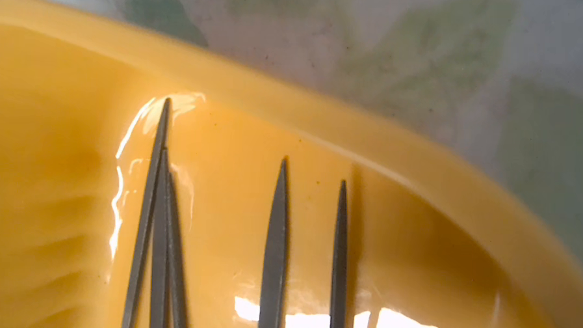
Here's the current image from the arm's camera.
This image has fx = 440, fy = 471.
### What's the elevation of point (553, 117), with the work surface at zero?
Its height is 0.0 cm.

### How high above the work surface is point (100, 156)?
It's 1.6 cm up.

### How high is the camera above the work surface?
It's 12.2 cm up.

